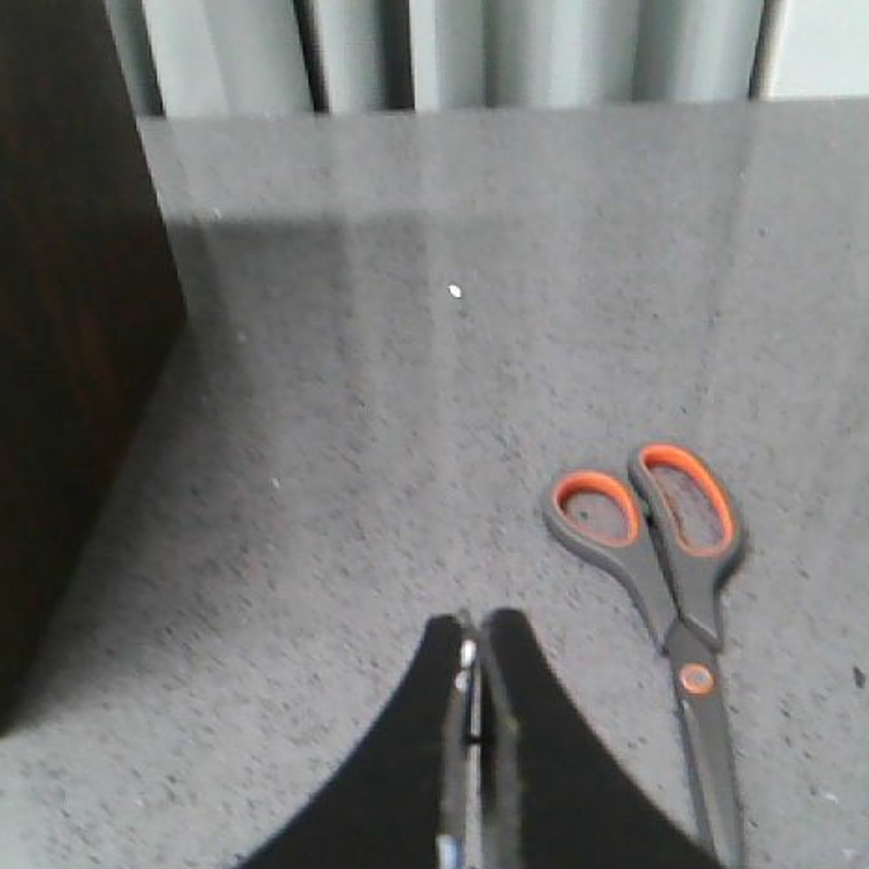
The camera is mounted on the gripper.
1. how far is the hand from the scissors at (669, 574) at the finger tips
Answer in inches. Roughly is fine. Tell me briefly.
roughly 10 in
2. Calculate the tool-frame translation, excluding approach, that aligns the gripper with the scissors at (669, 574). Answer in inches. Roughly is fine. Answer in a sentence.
You'd move 3 in to the right and 4 in down.
